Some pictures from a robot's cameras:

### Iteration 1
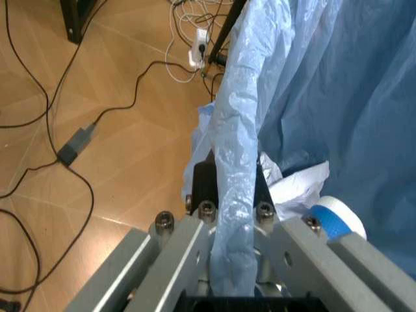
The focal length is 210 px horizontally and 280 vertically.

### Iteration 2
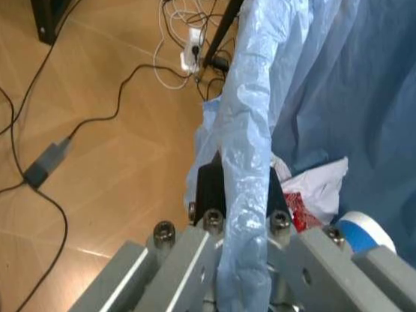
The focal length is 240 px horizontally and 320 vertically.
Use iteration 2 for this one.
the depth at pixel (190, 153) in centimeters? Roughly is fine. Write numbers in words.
One hundred eleven centimetres.
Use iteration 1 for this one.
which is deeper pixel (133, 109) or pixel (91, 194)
Pixel (133, 109).
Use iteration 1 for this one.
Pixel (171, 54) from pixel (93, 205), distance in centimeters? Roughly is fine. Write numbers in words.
Seventy-seven centimetres.
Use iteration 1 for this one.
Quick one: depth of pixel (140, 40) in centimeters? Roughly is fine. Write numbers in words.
One hundred twenty centimetres.
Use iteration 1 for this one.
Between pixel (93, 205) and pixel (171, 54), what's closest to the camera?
Pixel (93, 205).
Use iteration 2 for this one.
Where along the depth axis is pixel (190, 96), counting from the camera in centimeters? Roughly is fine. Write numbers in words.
One hundred twenty-four centimetres.
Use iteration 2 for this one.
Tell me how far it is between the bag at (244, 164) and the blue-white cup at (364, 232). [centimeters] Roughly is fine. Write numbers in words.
Sixteen centimetres.
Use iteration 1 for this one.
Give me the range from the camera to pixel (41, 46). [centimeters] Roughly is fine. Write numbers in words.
Ninety-nine centimetres.
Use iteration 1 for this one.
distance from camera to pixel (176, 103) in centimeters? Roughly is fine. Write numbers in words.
One hundred fifteen centimetres.
